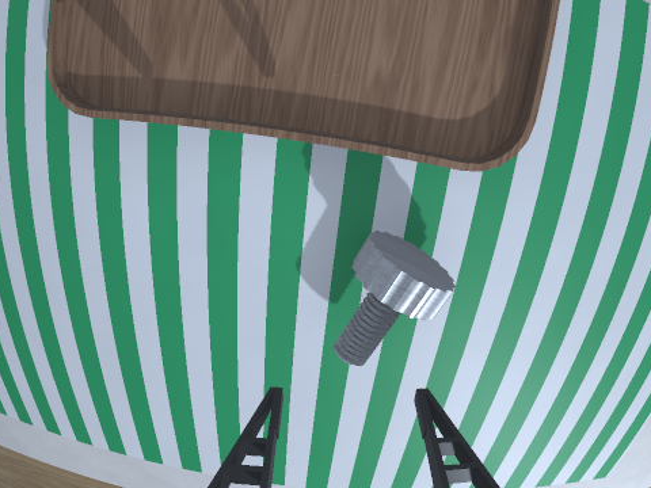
### How far does the surface at (101,95) lie from the point of view of this shot? Roughly is fine. Spell it out.
seven inches

### At what distance from the camera does the bolt at pixel (393,285) appear? Roughly is fine. Spell it out.
seven inches

### Find the real distance, not the image one, between the bolt at pixel (393,285) and the surface at (537,12). Roughly is fine. Spell it out.
six inches

### Does the surface at (564,10) appear closer to the camera than the surface at (25,152) in this picture?
yes

### whats closer to the camera the surface at (537,12) or the surface at (498,347)
the surface at (537,12)

### What distance separates the surface at (529,313) from the camera? Roughly is fine. Spell it out.
nine inches

### How far into the scene is the surface at (16,311), counting from the camera? Roughly is fine. Spell it out.
ten inches

### Please estimate how far the surface at (529,313) lies from the surface at (101,95). Roughly is fine. Spell it out.
eleven inches

